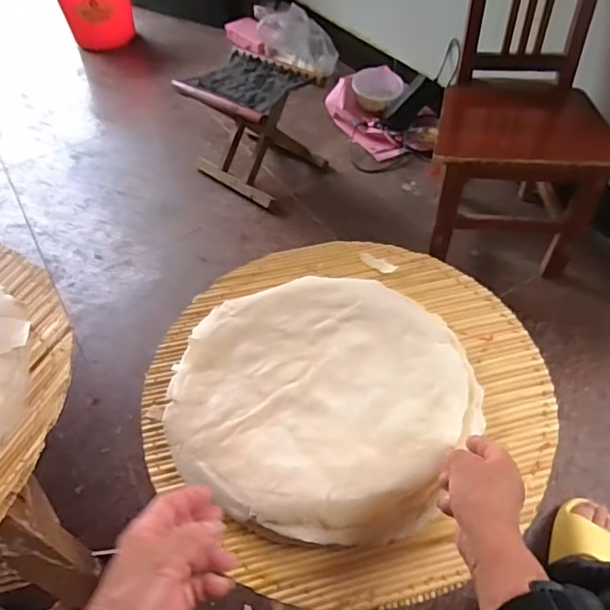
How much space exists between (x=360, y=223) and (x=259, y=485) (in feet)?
3.14

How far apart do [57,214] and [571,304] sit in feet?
4.45

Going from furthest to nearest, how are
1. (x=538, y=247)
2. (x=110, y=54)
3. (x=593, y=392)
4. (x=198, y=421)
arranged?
(x=110, y=54) > (x=538, y=247) > (x=593, y=392) > (x=198, y=421)

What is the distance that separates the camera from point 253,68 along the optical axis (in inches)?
54.52

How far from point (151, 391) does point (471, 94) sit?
37.69 inches

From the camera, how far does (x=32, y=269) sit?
565 millimetres

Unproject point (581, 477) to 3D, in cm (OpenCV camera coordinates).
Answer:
(47.1, 29.5, 89.1)

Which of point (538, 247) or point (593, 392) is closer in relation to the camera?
point (593, 392)

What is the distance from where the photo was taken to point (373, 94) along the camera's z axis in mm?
1589

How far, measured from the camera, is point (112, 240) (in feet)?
4.54

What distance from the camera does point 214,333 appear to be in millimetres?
698

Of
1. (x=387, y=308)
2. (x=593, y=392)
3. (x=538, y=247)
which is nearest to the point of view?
(x=387, y=308)

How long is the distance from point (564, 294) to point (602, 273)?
0.11 metres

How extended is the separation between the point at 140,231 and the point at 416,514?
111.6 cm

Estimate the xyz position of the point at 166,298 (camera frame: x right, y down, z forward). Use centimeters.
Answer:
(-33.3, -1.5, 125.6)

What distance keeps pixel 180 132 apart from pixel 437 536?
1446mm

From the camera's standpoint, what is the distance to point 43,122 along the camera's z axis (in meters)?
1.88

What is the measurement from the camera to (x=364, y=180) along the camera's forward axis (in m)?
1.45

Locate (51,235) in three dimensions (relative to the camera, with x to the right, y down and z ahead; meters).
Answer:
(-0.694, -0.191, 1.430)

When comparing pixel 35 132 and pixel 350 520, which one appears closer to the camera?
pixel 350 520

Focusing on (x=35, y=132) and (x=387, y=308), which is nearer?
(x=387, y=308)

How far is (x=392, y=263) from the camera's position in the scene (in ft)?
2.63

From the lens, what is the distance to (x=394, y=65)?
1.64 m
